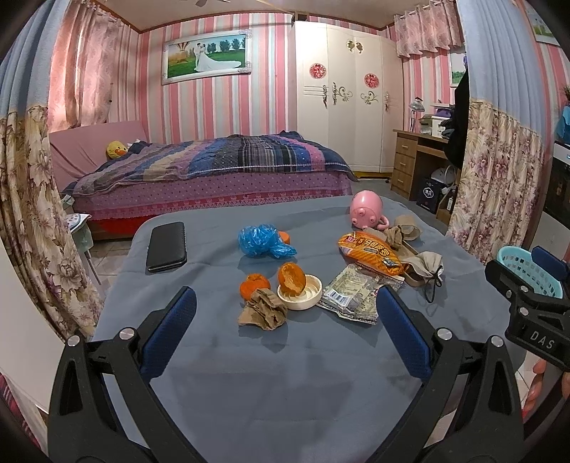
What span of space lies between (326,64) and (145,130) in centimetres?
276.4

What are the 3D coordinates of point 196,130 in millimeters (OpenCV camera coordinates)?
(-1298, -1411, 2842)

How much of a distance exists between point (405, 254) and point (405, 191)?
7.058 feet

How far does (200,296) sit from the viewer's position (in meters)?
0.298

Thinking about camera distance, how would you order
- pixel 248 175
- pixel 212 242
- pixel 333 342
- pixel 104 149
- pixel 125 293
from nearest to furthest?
pixel 333 342 → pixel 125 293 → pixel 212 242 → pixel 248 175 → pixel 104 149

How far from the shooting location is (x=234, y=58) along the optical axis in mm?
2417

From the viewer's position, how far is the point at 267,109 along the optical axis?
288.0 centimetres

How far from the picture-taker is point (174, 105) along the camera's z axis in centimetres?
259.4

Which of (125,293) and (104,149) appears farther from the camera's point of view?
(104,149)

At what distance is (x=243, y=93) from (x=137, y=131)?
1646 mm

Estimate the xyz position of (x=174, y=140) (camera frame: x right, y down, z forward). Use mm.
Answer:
(-1656, -1301, 2830)

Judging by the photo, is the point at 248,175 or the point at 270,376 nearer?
the point at 270,376

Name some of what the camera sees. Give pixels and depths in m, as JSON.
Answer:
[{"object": "silver wrapper", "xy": [350, 294], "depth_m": 0.294}, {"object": "small white dish", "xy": [303, 297], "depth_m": 0.290}, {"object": "blue plastic bag", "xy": [263, 242], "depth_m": 0.363}, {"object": "crumpled brown paper", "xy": [263, 310], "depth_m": 0.247}, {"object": "blue-grey table", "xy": [285, 374], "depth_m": 0.195}, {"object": "orange snack bag", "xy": [370, 252], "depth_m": 0.335}]

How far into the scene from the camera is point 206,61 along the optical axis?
2.363 meters

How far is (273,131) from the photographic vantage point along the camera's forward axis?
119.88 inches

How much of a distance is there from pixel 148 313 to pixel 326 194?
4.180 feet

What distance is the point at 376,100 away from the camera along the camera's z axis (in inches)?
95.74

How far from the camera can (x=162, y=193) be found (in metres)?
1.222
